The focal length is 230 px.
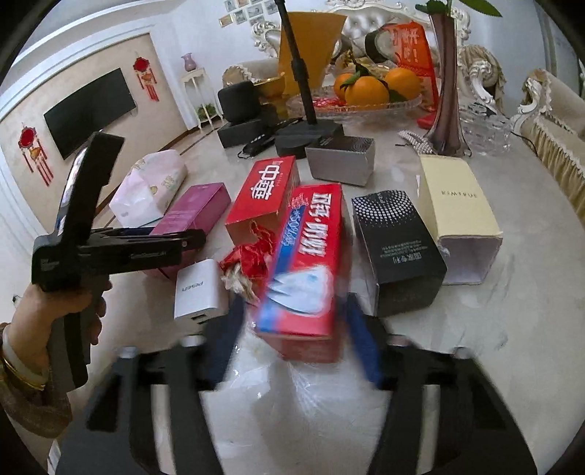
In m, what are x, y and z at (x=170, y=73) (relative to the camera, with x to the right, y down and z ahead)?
(-1.845, -2.453, 2.203)

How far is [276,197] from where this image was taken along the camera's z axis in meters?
0.18

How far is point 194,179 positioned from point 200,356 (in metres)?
0.34

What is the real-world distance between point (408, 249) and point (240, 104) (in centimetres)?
40.6

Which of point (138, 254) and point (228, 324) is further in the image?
point (138, 254)

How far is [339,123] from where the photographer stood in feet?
1.13

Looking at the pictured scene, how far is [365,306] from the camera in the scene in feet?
0.45

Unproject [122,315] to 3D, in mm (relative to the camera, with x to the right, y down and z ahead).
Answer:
(-181, 79, 172)

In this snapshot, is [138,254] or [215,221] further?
[215,221]

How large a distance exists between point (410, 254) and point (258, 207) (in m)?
0.12

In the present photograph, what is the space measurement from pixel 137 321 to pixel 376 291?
0.21 metres

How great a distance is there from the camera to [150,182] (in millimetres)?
265

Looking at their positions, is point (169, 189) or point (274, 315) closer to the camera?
point (274, 315)

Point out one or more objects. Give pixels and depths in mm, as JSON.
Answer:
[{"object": "red toothpaste box", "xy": [307, 270], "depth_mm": 103}]

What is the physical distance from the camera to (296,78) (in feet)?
0.91

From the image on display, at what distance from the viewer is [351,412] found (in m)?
0.09

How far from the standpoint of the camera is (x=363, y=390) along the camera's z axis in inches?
3.89

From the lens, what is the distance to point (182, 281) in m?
0.15
